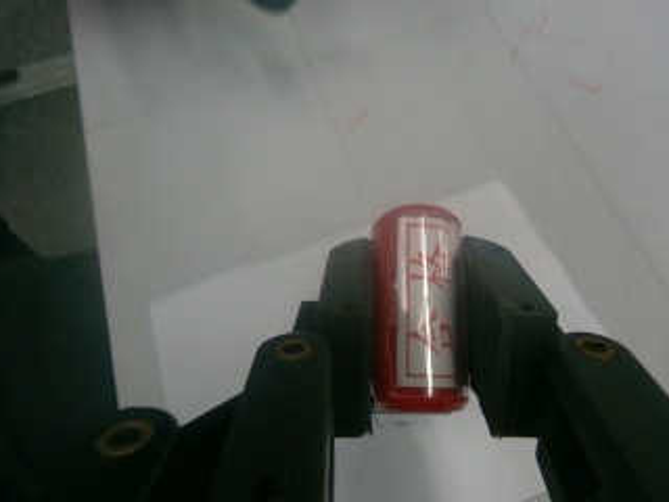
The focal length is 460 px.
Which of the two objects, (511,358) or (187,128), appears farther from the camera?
(187,128)

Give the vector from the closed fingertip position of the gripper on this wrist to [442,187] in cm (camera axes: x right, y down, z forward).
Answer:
(2.5, -3.2, 7.2)

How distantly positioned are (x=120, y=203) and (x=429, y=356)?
15.9cm

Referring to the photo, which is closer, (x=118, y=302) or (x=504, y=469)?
(x=504, y=469)

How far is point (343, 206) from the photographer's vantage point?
0.184m

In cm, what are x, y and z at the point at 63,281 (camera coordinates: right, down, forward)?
(-17.3, 2.0, 30.7)

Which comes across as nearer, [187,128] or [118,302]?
[118,302]

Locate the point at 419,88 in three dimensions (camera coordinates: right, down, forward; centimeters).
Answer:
(3.9, -7.4, 20.3)

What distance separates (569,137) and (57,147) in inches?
43.81

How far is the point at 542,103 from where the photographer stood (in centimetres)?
19.3

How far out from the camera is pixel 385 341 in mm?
87

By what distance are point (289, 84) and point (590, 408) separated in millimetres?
192

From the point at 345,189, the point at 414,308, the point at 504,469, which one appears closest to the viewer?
the point at 414,308

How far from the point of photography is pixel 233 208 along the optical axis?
189 mm

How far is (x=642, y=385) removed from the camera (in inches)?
2.27

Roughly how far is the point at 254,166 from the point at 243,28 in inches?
3.21

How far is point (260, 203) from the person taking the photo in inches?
7.44

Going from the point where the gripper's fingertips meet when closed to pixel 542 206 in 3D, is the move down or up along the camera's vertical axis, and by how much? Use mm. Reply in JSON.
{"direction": "up", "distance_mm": 24}

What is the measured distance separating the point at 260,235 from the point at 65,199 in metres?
0.954

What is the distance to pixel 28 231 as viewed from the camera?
3.158 feet

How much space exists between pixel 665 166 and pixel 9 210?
114.0cm

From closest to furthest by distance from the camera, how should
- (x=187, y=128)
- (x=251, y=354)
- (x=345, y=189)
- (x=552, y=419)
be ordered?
(x=552, y=419)
(x=251, y=354)
(x=345, y=189)
(x=187, y=128)

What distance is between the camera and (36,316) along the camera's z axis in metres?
0.280

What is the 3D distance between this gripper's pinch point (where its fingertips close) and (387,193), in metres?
0.079

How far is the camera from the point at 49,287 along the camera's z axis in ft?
0.979

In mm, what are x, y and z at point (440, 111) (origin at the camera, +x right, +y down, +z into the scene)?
(47, -61, 197)

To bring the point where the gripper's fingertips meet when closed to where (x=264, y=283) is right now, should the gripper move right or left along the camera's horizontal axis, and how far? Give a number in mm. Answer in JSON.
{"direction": "left", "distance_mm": 45}
